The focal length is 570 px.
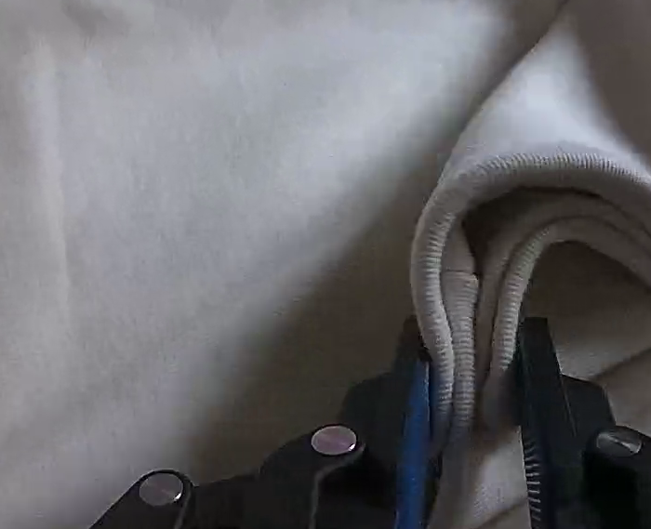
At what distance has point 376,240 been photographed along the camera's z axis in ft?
0.582

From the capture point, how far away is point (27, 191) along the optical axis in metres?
0.159

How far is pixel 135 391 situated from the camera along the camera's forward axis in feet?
0.468

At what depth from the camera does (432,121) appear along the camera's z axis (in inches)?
7.88

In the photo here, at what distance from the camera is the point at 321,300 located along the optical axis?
0.546 feet

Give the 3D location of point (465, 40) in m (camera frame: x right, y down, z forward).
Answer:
(0.055, -0.091, 0.215)

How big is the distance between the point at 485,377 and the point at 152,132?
4.98 inches

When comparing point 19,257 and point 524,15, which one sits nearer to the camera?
point 19,257

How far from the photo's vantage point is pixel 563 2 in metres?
0.223

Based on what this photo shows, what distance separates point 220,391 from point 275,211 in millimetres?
60

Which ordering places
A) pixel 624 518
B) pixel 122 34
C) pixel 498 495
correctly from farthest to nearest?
pixel 122 34 > pixel 498 495 > pixel 624 518

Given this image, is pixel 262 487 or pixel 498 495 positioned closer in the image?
pixel 262 487

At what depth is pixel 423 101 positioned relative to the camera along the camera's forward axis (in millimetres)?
203

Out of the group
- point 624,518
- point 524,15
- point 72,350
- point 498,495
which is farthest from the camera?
point 524,15

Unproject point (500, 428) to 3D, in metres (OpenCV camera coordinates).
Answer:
(0.037, 0.037, 0.120)

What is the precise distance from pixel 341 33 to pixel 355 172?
63mm

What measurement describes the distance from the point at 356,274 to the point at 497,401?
0.215 ft

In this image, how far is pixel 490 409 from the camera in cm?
11.9

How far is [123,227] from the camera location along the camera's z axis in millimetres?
161

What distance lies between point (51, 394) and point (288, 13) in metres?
0.162

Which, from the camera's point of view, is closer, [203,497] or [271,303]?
[203,497]

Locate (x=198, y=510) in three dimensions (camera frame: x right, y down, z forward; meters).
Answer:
(-0.020, 0.035, 0.075)

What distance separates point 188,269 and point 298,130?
0.063m
